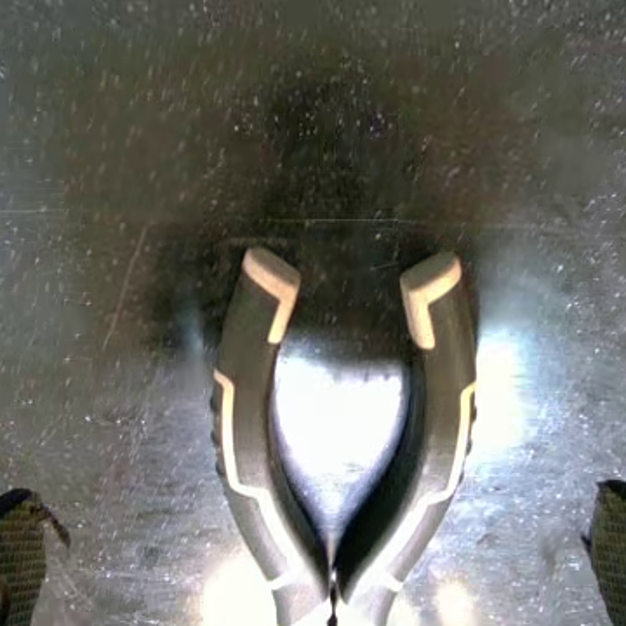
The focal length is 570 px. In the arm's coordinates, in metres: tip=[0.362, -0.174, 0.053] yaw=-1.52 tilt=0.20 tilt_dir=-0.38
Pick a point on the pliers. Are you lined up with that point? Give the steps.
Pliers: at (343, 583)
Where the gripper would land: (300, 419)
Offset right in the image ≈ 0.011 m
Offset up in the image ≈ -0.039 m
Image right, in the arm's axes = (cos(yaw), sin(yaw)) = (cos(-1.52), sin(-1.52)) = (0.051, -0.999)
Image up, in the arm's axes = (-sin(yaw), cos(yaw)) = (0.999, 0.051)
Move = offset right × image right + offset up × image up = 0.011 × (0.051, -0.999) + (-0.039) × (0.999, 0.051) = (-0.038, -0.013) m
Goal = tip + move = (0.362, -0.174) + (-0.038, -0.013) = (0.324, -0.187) m
Length of the move = √((-0.038)² + (-0.013)²) = 0.040 m
Lined up (within 0.02 m)? 0.040 ≥ 0.02, so no
